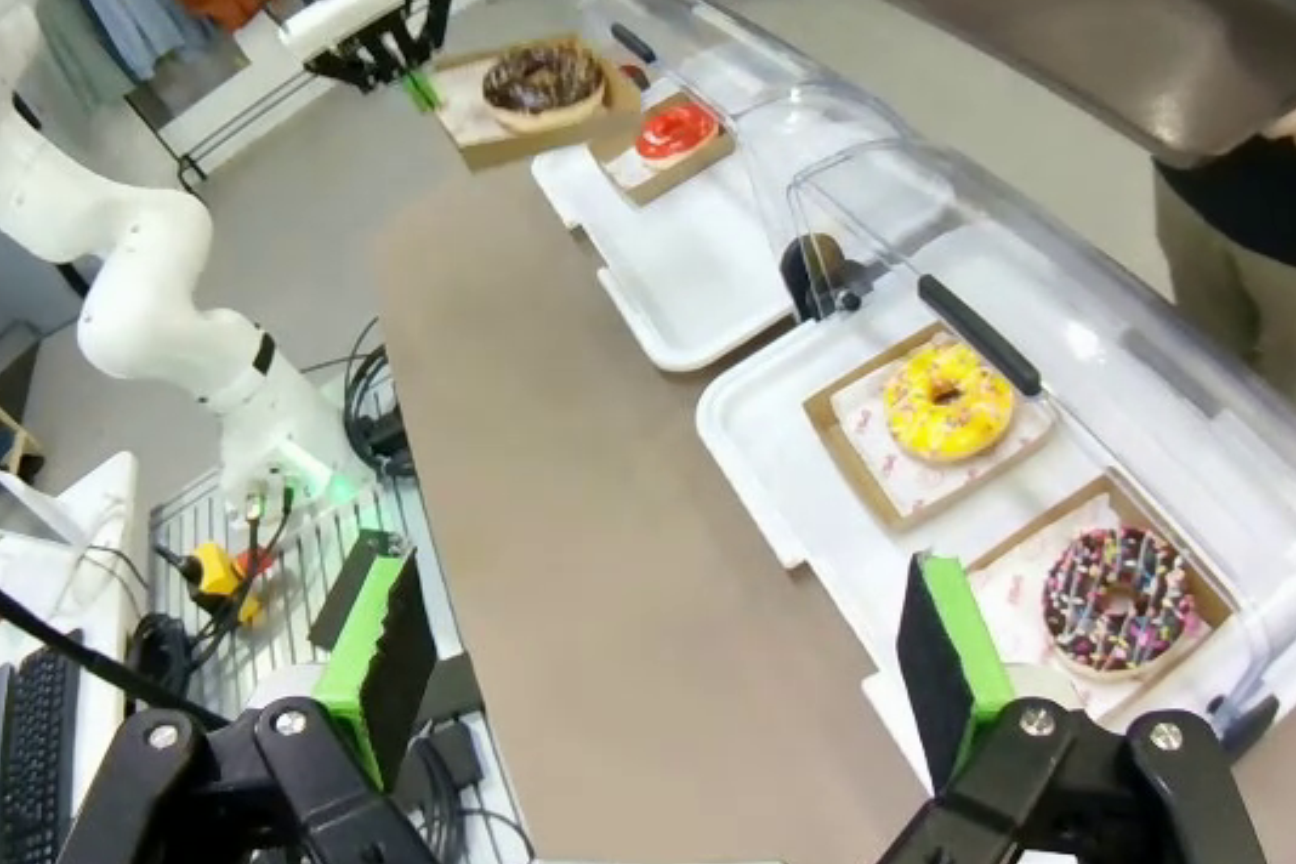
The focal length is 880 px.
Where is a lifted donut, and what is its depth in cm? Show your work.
Location: (544, 78)
Edge pixels: (483, 96), (603, 78)
Span in the image = √((603 − 483)² + (96 − 78)²) = 121 px
Actual span ≈ 9.0 cm
Distance from the camera = focal length × actual span / span in the image = 880 × 9.0 / 121 = 65.5 cm
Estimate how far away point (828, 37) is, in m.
2.68
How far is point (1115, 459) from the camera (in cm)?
34.7
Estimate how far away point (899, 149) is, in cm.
57.8
